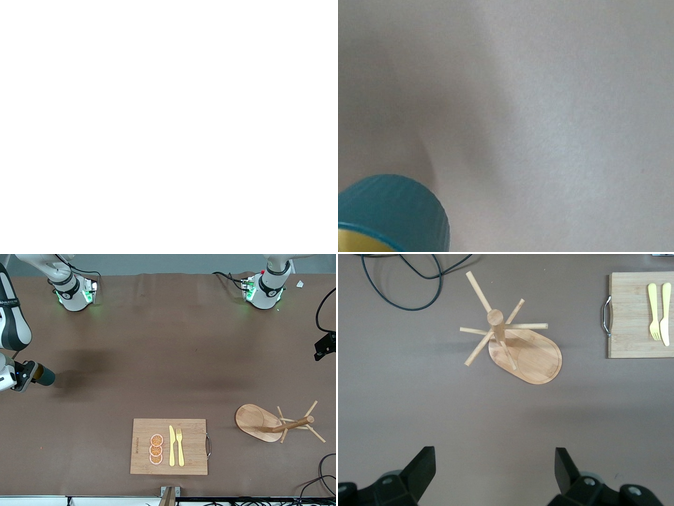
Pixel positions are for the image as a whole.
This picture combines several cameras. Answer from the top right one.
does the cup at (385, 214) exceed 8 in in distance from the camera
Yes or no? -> no
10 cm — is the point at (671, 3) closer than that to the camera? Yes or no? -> no
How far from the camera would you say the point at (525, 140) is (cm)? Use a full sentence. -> From where the picture was taken, the point at (525, 140) is about 27.4 cm away.
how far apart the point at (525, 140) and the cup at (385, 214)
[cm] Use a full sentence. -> The vector from the point at (525, 140) to the cup at (385, 214) has a length of 15.3 cm.
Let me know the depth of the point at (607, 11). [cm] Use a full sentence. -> The distance from the camera to the point at (607, 11) is 27.1 cm.
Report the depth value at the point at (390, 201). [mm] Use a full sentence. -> The distance between the lens and the point at (390, 201) is 151 mm.
